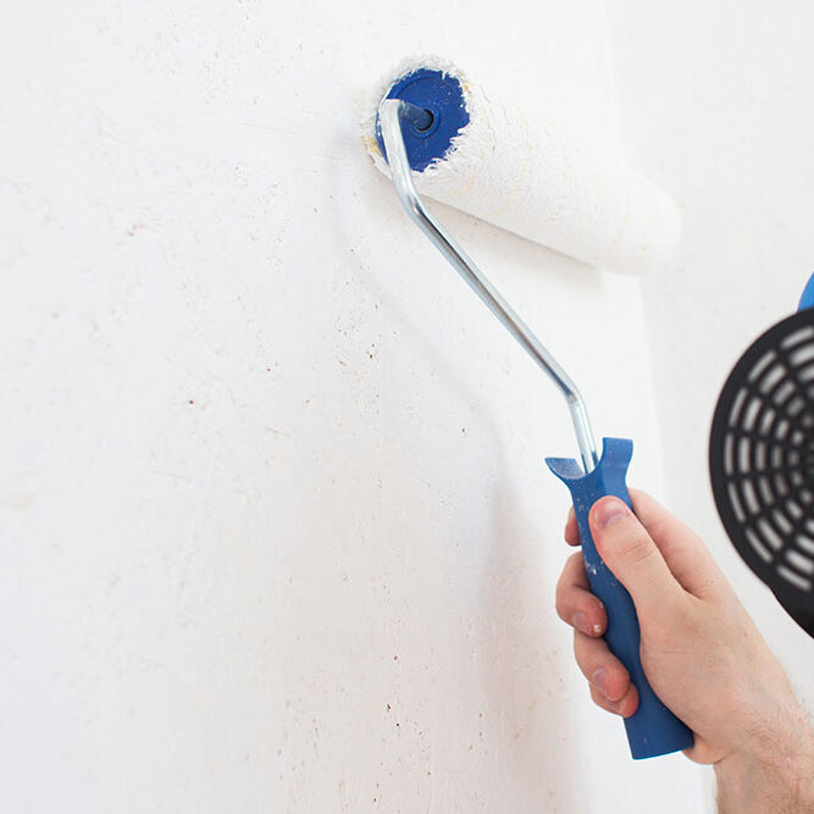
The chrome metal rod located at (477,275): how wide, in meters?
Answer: 0.007 meters
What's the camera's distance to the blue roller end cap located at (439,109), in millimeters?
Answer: 475 millimeters
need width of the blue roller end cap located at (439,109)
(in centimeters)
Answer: 4.1 centimeters
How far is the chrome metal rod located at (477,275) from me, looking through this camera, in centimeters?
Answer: 49.3 centimeters
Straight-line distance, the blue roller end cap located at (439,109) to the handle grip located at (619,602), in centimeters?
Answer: 21.3 centimeters
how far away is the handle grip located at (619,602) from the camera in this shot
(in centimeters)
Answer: 48.8 centimeters
